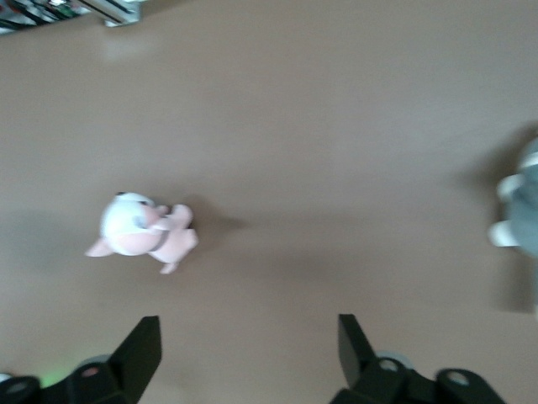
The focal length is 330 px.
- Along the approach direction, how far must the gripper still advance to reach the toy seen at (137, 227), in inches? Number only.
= 15.0
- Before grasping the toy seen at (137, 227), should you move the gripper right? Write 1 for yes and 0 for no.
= 0
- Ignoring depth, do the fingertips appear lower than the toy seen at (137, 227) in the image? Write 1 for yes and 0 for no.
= 1
